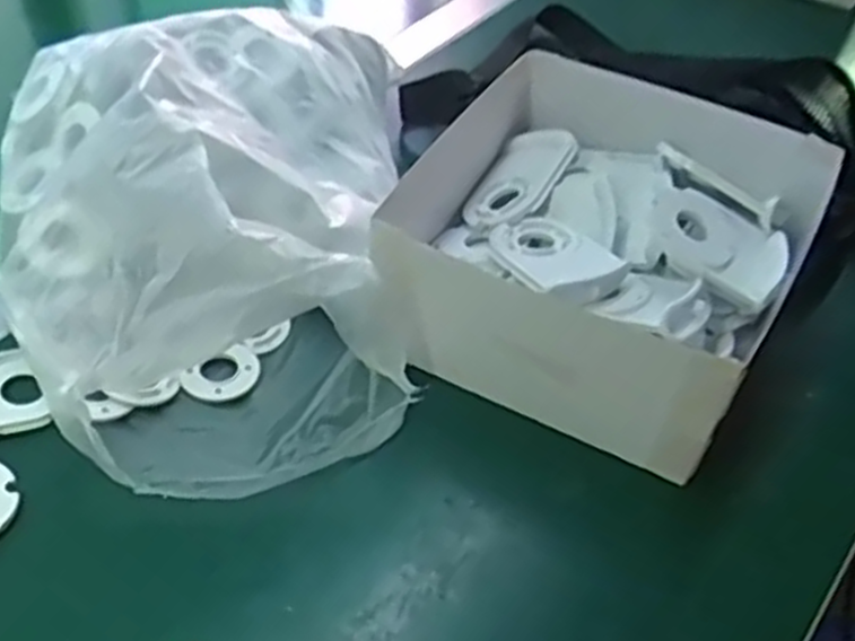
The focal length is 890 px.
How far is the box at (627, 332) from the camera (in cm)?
51.3
